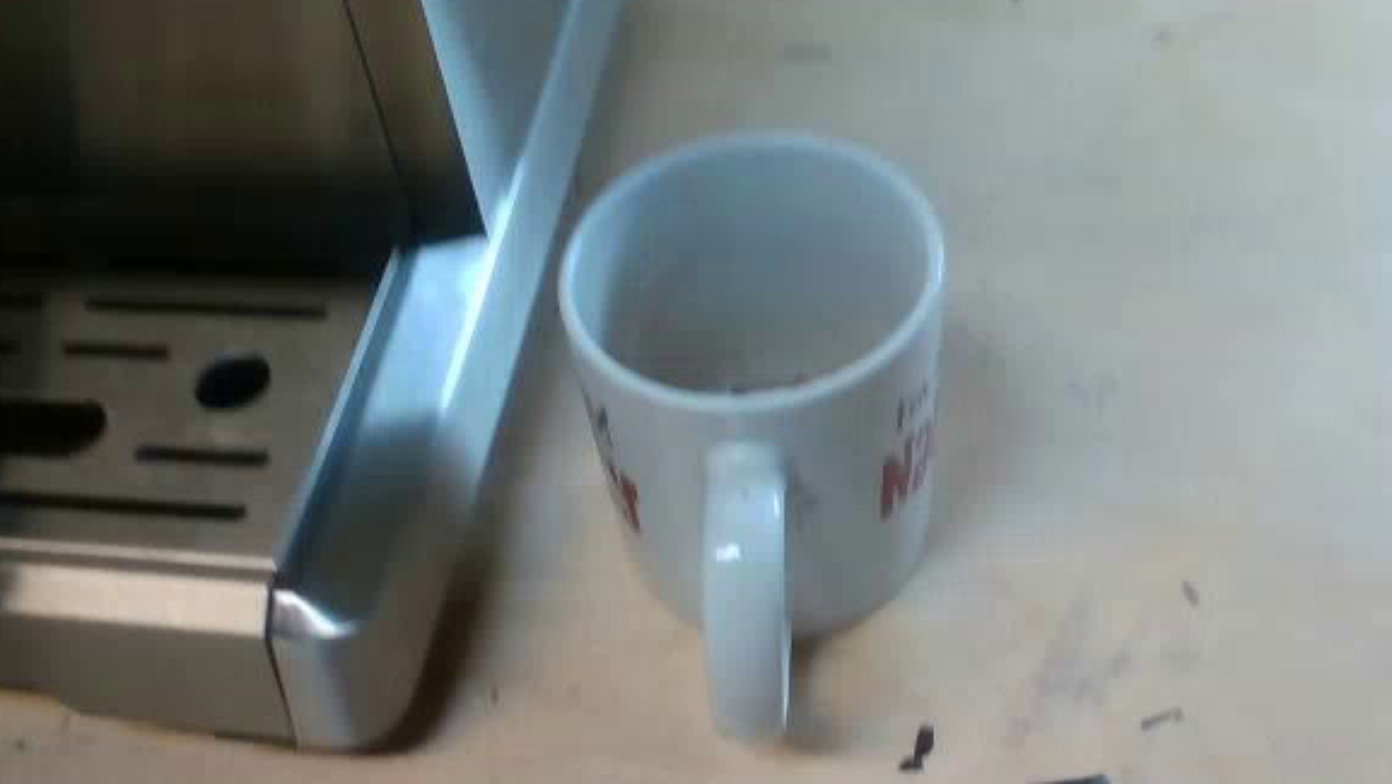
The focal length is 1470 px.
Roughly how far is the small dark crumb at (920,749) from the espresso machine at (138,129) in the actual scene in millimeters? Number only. 251
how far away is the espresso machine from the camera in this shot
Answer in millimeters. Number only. 379
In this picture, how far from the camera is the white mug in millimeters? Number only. 375
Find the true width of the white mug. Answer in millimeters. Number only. 78
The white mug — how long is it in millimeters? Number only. 135
